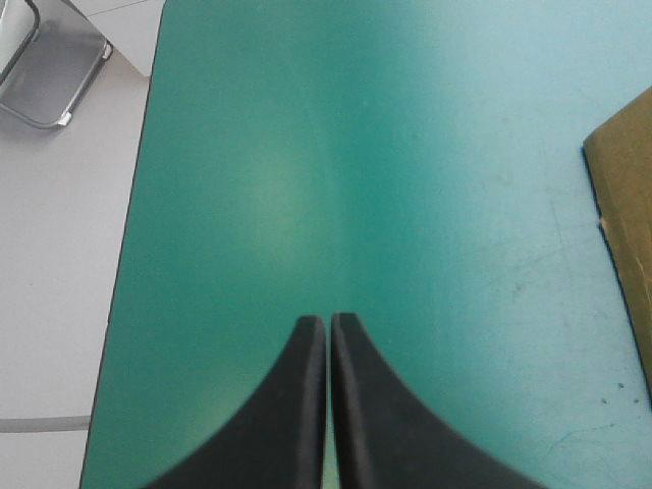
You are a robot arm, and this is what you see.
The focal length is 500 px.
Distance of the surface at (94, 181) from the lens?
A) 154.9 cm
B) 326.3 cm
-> A)
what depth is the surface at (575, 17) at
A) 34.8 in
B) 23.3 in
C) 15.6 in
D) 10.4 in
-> C)
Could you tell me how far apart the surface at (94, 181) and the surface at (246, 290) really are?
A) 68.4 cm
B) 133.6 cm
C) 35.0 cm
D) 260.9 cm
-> B)
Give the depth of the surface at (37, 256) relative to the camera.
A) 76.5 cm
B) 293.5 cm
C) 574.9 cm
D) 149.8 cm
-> D)
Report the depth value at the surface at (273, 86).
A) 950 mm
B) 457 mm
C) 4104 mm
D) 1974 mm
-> B)
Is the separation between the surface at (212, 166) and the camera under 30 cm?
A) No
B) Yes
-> A)
